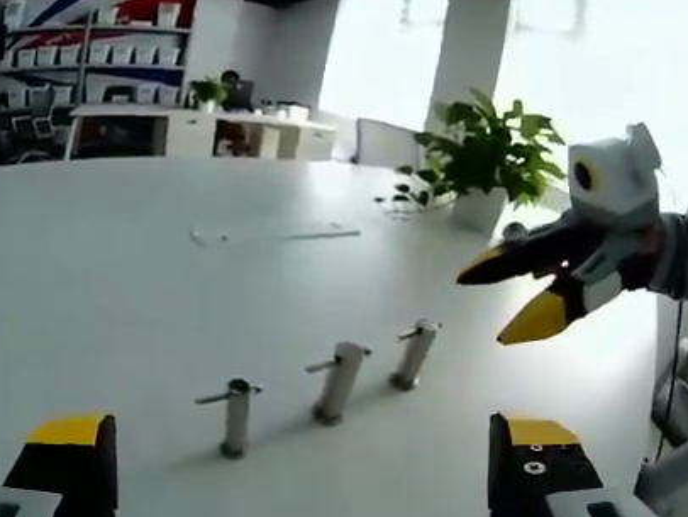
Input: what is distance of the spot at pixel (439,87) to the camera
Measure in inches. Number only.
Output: 112.3
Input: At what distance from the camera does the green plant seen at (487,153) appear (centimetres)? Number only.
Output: 82.0
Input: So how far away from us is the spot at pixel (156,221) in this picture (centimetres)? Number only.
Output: 50.6
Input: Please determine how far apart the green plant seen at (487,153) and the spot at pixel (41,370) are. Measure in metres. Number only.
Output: 0.929
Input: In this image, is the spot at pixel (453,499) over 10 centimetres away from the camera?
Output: yes
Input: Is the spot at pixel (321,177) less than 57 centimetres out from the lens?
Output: no
